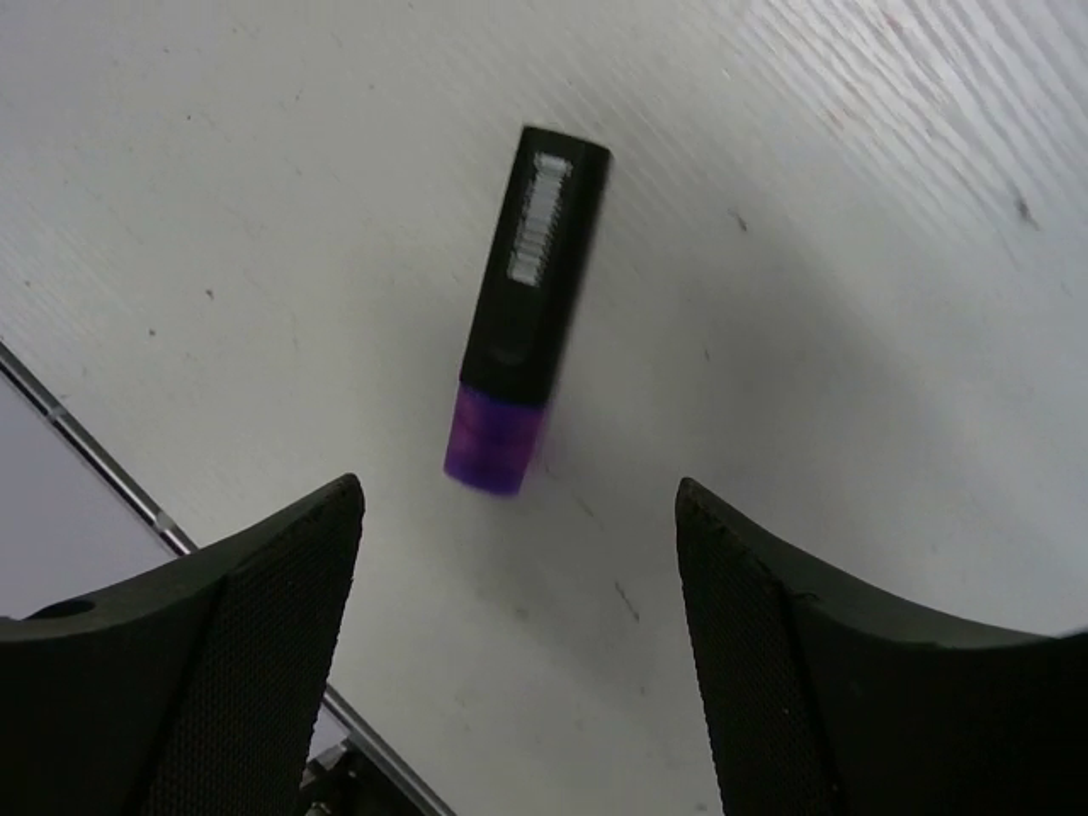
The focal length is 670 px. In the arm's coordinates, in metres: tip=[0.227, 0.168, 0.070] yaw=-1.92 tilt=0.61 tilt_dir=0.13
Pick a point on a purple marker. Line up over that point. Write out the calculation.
Purple marker: pixel (561, 170)
Going straight down, the gripper lands at: (584, 409)
Gap right in the picture ≈ -0.003 m
Gap up in the picture ≈ 0.068 m
Picture right, in the arm's axes = (cos(yaw), sin(yaw)) = (cos(-1.92), sin(-1.92)) = (-0.342, -0.940)
Picture up, in the arm's axes = (-sin(yaw), cos(yaw)) = (0.940, -0.342)
Move = gap right × picture right + gap up × picture up = -0.003 × (-0.342, -0.940) + 0.068 × (0.940, -0.342) = (0.065, -0.020) m
New position = tip + move = (0.227, 0.168) + (0.065, -0.020) = (0.292, 0.148) m
Distance to move = √(0.065² + (-0.020)²) = 0.068 m
Lined up to begin with (within 0.02 m)? 0.068 ≥ 0.02, so no
